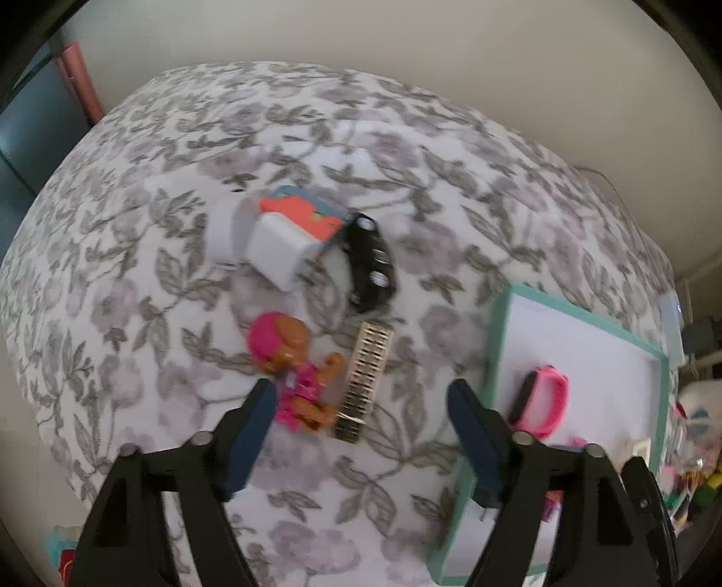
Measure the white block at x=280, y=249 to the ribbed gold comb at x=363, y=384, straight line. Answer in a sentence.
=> distance from the white block at x=280, y=249 to the ribbed gold comb at x=363, y=384 is roughly 10.5 cm
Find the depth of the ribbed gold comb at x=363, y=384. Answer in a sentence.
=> The picture puts the ribbed gold comb at x=363, y=384 at a depth of 17.4 cm.
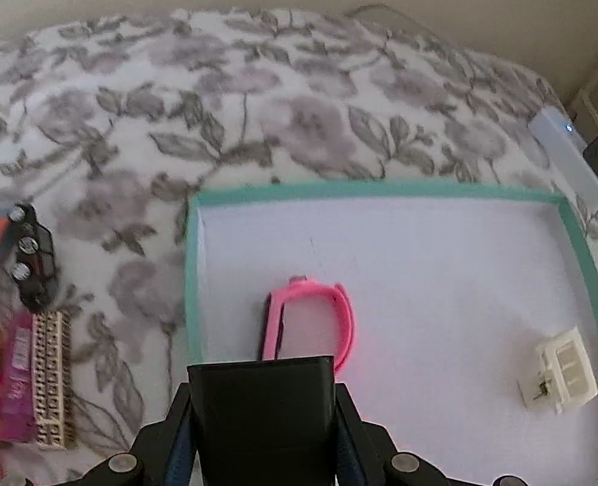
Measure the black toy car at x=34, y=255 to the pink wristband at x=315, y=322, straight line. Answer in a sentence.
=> distance from the black toy car at x=34, y=255 to the pink wristband at x=315, y=322 is roughly 17.2 cm
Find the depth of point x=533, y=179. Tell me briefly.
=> The picture puts point x=533, y=179 at a depth of 29.8 cm.
